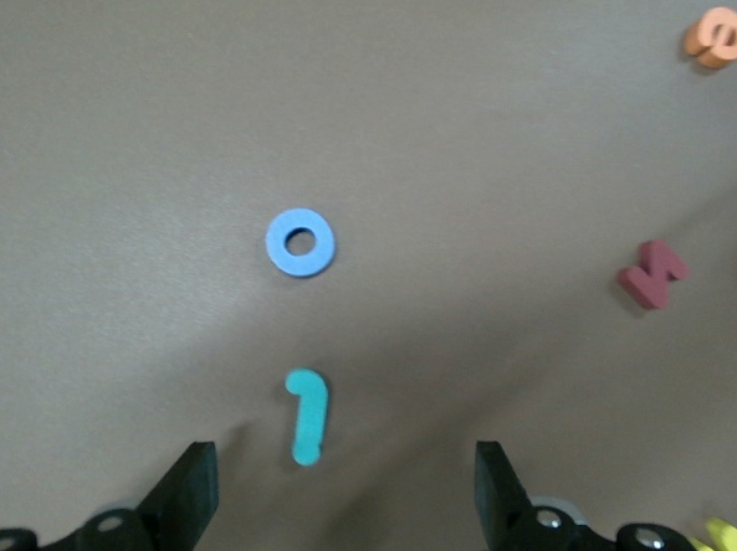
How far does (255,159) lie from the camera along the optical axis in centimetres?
18.4

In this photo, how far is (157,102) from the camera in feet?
0.587

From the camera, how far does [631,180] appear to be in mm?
212

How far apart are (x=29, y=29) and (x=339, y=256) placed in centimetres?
13.8

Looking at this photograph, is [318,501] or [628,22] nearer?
[318,501]

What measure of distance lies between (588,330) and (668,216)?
0.218ft

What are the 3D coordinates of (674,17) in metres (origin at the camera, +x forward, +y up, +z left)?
(0.223, 0.122, -0.145)

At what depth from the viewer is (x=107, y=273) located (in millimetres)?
171

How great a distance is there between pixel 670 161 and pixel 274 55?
0.181m

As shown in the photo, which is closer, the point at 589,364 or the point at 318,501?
the point at 318,501

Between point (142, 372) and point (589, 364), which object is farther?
point (589, 364)

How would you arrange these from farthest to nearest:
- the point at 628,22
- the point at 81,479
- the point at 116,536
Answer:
the point at 628,22 → the point at 81,479 → the point at 116,536

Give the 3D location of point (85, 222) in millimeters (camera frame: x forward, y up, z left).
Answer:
(171, 19, 100)

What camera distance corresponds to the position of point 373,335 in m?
0.186

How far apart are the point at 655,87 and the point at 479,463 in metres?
0.190

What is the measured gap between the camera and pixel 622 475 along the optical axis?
0.199 metres

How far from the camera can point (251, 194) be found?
0.182 meters

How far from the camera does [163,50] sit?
0.593ft

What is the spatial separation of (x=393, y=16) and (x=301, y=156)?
0.237 ft

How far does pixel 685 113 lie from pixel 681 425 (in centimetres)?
14.2

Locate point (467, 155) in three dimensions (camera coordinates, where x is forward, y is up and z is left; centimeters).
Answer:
(19.9, 5.0, -4.1)

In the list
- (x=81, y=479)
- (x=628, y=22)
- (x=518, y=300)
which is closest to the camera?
(x=81, y=479)

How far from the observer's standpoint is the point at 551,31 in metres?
0.211
